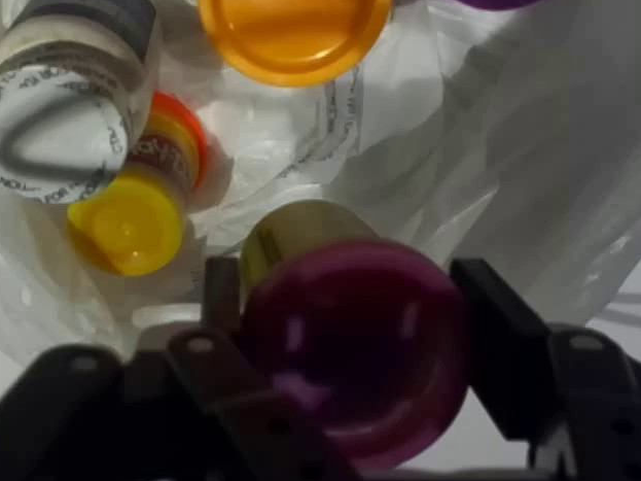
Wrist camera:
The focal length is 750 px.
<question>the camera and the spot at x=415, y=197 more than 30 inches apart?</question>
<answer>No</answer>
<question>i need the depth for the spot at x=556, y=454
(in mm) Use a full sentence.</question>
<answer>The camera is separated from the spot at x=556, y=454 by 111 millimetres.</answer>
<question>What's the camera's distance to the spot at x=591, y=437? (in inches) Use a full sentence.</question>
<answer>The spot at x=591, y=437 appears at a camera distance of 4.0 inches.</answer>
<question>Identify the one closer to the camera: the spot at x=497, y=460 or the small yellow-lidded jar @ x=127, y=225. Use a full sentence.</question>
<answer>Between the spot at x=497, y=460 and the small yellow-lidded jar @ x=127, y=225, the one more in the foreground is the small yellow-lidded jar @ x=127, y=225.</answer>
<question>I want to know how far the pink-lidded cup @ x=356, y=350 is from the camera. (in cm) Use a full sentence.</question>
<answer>In camera coordinates, the pink-lidded cup @ x=356, y=350 has a depth of 15.9 centimetres.</answer>
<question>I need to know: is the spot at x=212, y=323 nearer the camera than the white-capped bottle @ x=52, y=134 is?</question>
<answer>Yes</answer>
